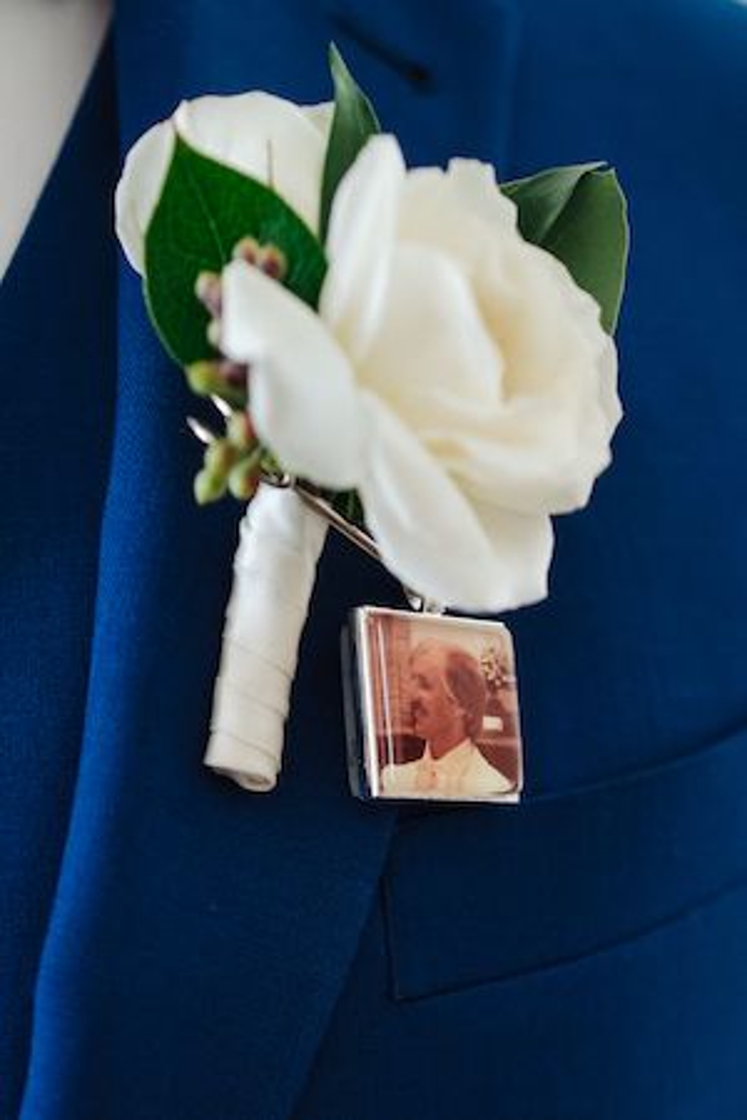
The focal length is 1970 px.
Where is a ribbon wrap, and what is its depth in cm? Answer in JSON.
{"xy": [262, 635], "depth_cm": 27.8}
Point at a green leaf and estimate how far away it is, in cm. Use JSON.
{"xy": [210, 245], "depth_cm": 24.6}
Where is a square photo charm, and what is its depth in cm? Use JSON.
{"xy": [432, 708], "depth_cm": 28.5}
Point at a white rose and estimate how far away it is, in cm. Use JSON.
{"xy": [436, 377], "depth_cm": 23.3}
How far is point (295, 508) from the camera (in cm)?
27.6
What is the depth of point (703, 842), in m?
0.34
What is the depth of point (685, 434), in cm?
37.5
